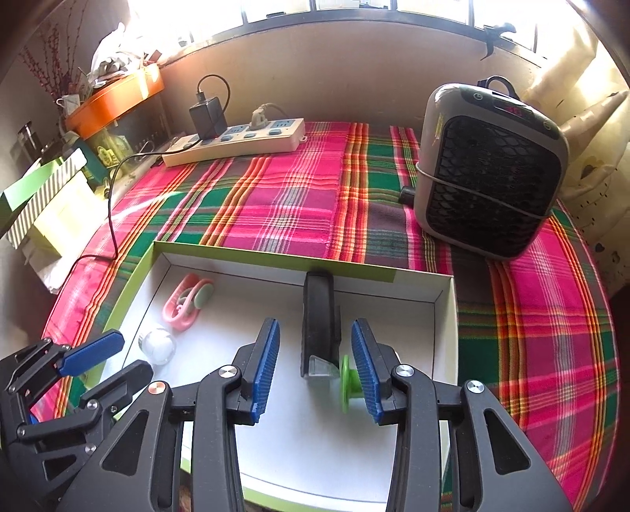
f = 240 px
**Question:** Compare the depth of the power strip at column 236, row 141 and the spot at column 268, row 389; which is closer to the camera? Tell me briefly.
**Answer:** That would be the spot at column 268, row 389.

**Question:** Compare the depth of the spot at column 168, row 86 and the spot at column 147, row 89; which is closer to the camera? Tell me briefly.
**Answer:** That would be the spot at column 147, row 89.

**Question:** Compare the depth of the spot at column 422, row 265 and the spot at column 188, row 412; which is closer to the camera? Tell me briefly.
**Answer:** That would be the spot at column 188, row 412.

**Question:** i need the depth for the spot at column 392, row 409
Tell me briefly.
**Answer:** The spot at column 392, row 409 sits about 6.4 centimetres away.

